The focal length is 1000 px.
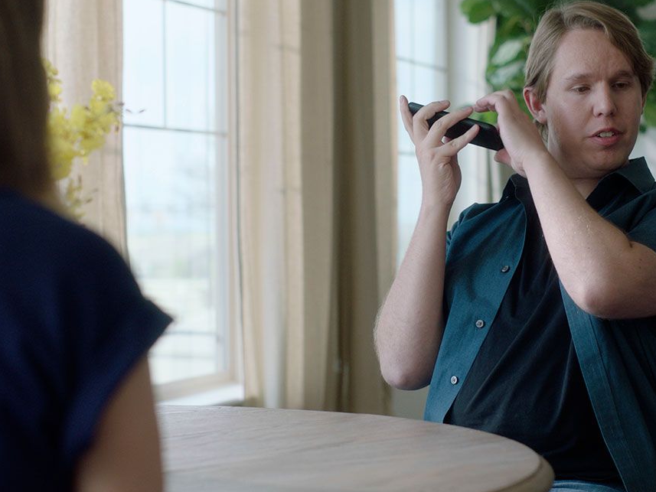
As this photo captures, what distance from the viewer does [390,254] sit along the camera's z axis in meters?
3.98

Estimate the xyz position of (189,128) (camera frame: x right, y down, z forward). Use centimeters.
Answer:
(-44, -37, 322)

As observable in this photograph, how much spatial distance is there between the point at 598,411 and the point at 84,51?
1.59m

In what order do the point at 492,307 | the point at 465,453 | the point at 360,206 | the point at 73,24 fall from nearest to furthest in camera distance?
the point at 465,453 → the point at 492,307 → the point at 73,24 → the point at 360,206

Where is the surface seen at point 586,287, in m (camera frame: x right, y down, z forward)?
(0.38, 0.06, 1.45)

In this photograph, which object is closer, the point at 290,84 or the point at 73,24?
the point at 73,24

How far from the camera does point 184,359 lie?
10.6 feet

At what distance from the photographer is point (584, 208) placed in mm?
1545

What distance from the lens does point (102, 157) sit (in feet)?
8.26

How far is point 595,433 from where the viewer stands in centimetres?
147

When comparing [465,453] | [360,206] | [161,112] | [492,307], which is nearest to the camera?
[465,453]

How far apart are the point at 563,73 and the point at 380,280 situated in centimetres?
222

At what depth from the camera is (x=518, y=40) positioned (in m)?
4.66

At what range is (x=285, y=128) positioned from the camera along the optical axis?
10.9 feet

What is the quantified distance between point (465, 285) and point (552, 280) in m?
0.16

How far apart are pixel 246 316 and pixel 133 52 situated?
2.94 ft

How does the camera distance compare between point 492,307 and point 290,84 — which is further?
point 290,84

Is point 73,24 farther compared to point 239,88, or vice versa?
point 239,88

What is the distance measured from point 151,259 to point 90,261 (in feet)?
8.13

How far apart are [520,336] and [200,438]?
574mm

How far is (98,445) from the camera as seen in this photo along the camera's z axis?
2.06 ft

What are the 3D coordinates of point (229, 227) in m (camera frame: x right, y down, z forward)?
(-0.33, -0.06, 3.38)

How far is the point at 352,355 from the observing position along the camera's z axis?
3689mm
